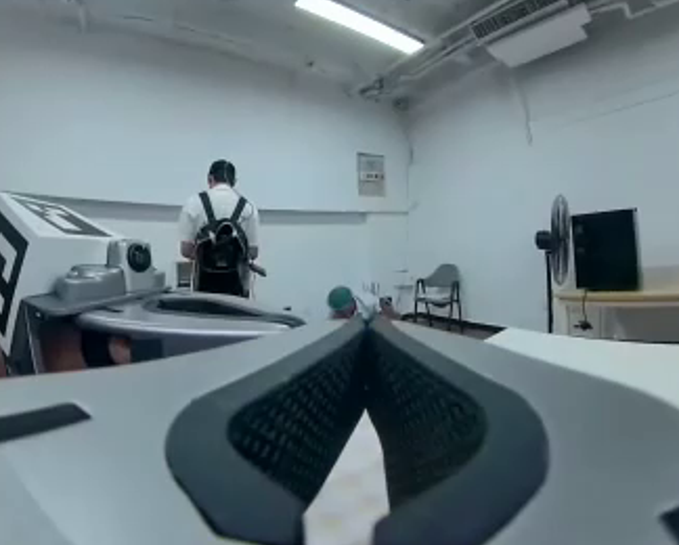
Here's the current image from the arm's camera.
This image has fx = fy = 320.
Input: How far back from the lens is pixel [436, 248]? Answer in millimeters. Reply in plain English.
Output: Seen from the camera, pixel [436, 248] lies at a depth of 3912 mm.
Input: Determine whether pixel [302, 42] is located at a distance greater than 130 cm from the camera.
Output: Yep
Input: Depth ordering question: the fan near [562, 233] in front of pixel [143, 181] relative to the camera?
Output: Yep
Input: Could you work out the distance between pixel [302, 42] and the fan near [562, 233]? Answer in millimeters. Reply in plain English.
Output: The vector from pixel [302, 42] to the fan near [562, 233] has a length of 3146 mm.
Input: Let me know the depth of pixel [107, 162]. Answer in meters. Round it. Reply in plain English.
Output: From the lens, pixel [107, 162] is about 2.41 m away.
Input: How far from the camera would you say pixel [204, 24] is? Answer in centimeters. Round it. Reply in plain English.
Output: From the lens, pixel [204, 24] is about 223 cm away.
